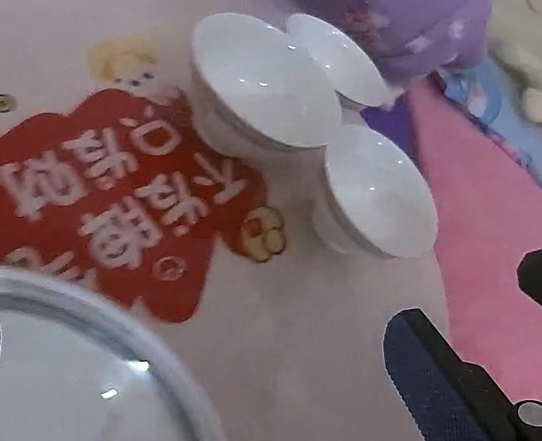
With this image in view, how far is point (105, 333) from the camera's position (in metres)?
0.259

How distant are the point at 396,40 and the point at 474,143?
19.87 inches

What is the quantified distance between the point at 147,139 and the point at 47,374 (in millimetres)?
217

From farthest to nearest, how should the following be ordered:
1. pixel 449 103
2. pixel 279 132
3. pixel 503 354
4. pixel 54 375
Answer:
pixel 449 103 → pixel 503 354 → pixel 279 132 → pixel 54 375

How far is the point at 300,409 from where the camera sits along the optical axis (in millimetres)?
315

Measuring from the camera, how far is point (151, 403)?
25.7 cm

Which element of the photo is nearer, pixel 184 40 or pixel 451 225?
pixel 184 40

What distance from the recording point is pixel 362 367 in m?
0.363

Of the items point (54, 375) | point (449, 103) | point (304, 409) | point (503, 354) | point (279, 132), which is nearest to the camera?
point (54, 375)

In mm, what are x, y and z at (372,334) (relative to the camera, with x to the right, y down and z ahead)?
(82, 91, 385)

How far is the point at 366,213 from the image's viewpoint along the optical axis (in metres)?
0.395

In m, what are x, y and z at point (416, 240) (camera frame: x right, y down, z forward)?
(0.116, 0.017, 0.383)

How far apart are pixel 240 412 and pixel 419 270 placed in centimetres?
24.4

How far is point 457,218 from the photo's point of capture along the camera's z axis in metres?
0.973

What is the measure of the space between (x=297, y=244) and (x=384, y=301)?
0.090m

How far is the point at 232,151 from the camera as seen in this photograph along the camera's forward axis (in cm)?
42.0

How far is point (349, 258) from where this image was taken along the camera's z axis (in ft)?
1.339

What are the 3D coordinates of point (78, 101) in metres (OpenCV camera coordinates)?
(-0.155, -0.096, 0.375)

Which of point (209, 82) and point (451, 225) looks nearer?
point (209, 82)

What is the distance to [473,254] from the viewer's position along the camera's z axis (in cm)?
94.3

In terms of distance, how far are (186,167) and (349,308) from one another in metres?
0.172

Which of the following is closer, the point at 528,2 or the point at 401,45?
the point at 401,45

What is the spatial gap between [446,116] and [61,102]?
42.10 inches
